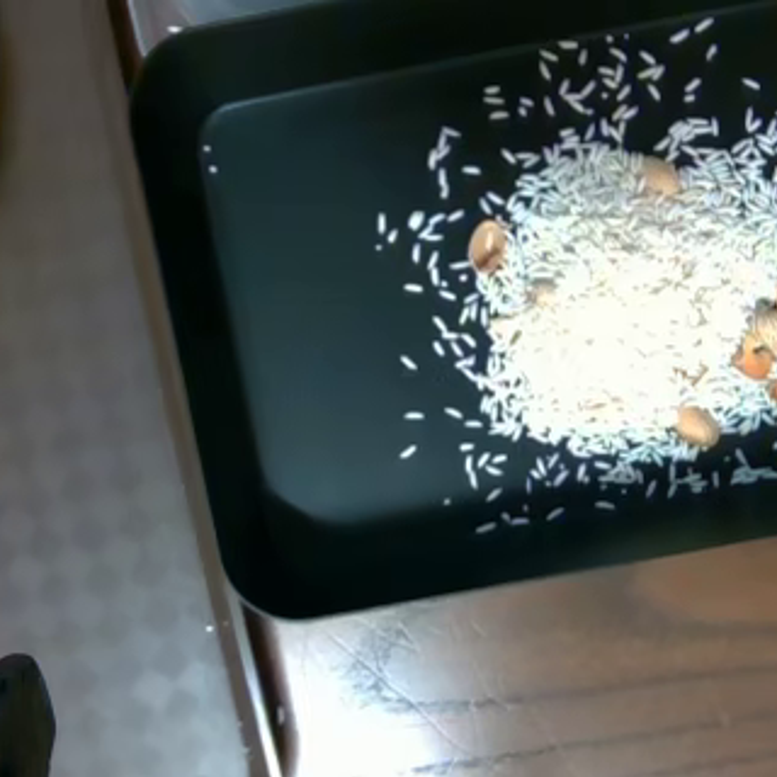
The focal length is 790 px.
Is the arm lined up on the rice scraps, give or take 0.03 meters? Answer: Nope
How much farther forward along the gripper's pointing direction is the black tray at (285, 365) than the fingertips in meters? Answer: 0.196 meters
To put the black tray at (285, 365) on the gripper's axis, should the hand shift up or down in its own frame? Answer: Down
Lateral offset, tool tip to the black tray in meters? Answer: Left 0.051 meters
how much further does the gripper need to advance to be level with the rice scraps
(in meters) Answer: 0.196 meters
